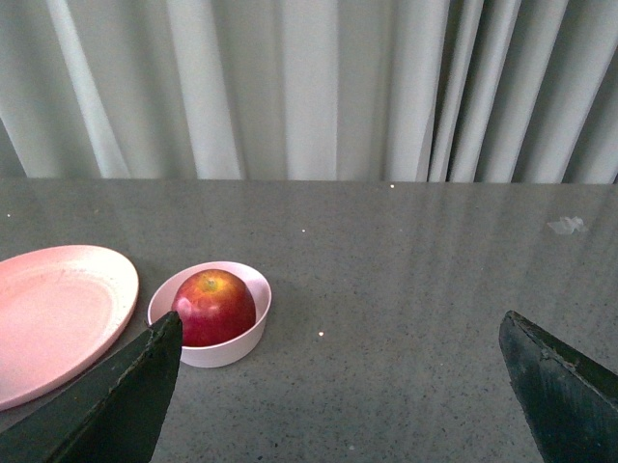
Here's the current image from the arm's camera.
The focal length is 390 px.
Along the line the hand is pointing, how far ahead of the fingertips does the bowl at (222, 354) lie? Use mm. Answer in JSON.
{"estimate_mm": 177}

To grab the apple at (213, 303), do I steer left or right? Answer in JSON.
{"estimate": "left"}

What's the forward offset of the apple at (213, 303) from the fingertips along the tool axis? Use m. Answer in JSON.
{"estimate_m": 0.197}

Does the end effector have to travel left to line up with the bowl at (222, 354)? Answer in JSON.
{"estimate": true}

